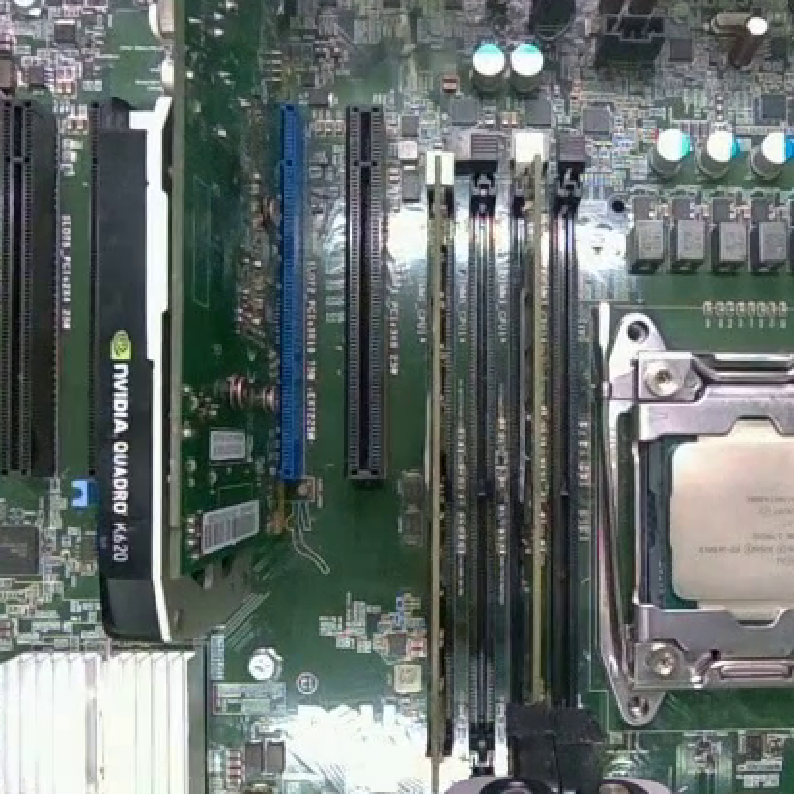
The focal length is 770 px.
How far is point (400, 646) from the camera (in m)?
0.190
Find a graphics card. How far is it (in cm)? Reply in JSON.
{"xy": [134, 358], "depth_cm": 12.0}
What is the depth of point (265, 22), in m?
0.165
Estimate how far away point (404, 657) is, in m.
0.190
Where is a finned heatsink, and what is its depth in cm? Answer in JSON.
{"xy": [93, 742], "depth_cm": 17.7}
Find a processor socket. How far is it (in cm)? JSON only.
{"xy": [752, 522], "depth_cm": 18.7}
